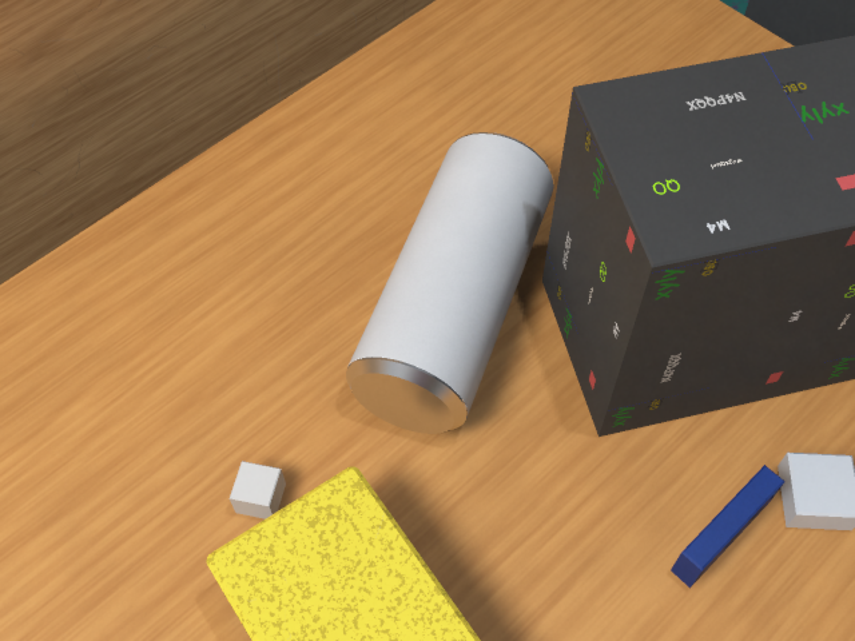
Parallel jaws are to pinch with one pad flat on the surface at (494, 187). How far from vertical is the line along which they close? About 13°.
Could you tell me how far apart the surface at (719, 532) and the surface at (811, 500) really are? About 0.044 m.
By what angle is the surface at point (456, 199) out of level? About 18°.
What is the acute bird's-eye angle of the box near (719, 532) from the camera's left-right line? About 44°.
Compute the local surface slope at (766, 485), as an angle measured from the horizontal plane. About 1°.
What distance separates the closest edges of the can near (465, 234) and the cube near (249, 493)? About 0.042 m.
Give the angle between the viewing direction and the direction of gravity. About 32°.
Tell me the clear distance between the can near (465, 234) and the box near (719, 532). About 0.098 m.
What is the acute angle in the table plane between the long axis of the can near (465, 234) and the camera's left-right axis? About 70°.
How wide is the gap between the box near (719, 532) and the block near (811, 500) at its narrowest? About 0.005 m.
